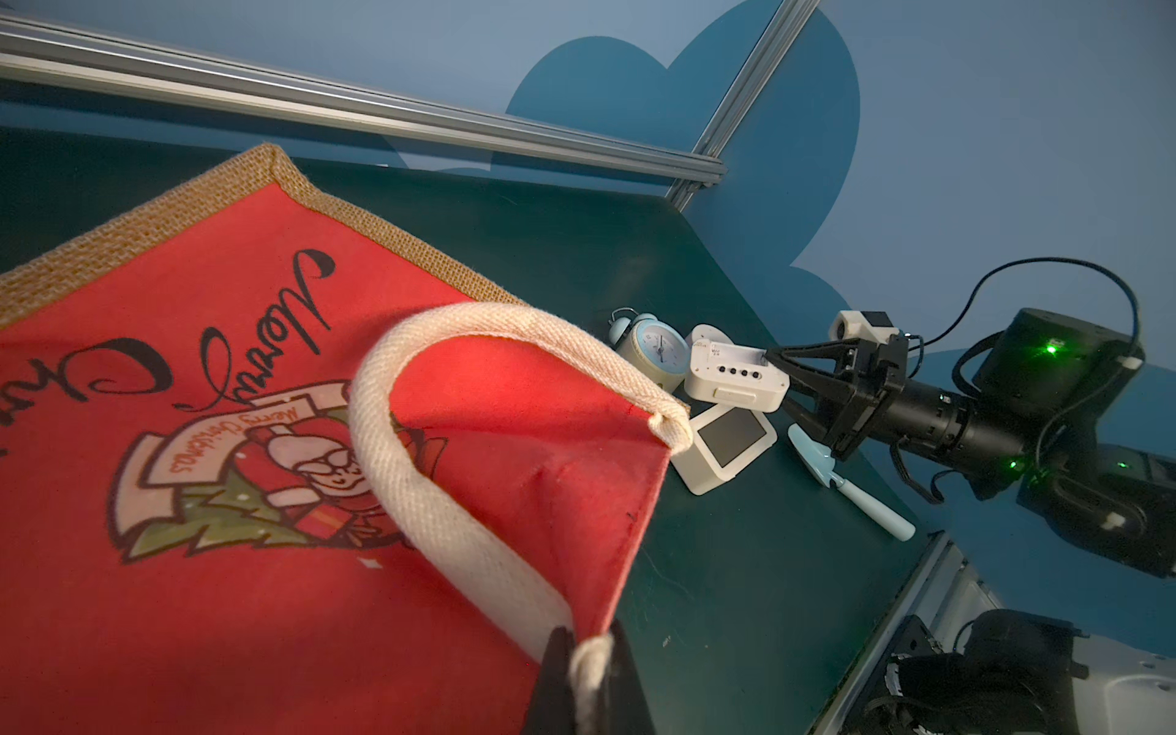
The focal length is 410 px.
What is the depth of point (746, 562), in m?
0.43
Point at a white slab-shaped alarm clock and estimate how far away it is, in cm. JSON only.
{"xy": [731, 379], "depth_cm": 38.1}
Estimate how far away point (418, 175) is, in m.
0.51
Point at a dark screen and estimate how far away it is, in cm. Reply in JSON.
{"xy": [726, 440], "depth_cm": 45.7}
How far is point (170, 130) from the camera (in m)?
0.39
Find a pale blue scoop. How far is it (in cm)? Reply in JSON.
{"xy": [852, 493], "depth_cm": 56.6}
